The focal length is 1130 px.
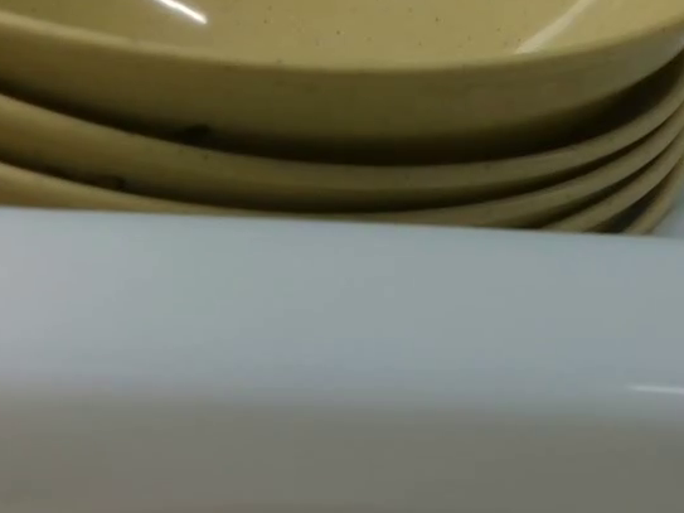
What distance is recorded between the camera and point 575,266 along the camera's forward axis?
0.374 feet

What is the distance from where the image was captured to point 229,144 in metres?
0.182

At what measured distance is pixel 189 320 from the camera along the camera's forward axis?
0.106m

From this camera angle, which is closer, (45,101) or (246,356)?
(246,356)

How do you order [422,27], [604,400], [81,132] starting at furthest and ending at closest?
[422,27] > [81,132] > [604,400]

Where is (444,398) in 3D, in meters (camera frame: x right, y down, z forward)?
(0.009, 0.013, 0.100)

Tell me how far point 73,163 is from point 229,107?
2.6 centimetres

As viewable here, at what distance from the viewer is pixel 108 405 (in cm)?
10.2

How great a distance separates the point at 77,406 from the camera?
10.2cm

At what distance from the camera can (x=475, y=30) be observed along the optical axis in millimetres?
304

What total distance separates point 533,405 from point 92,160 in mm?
97

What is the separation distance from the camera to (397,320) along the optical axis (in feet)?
0.349

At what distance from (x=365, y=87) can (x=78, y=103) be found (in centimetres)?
4.2

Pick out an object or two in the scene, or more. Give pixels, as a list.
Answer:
- white tub [218,440]

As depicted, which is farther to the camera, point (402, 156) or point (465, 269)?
point (402, 156)

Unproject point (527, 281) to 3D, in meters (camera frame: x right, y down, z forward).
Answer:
(0.018, 0.002, 0.111)

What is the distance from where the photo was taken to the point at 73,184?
7.07 inches
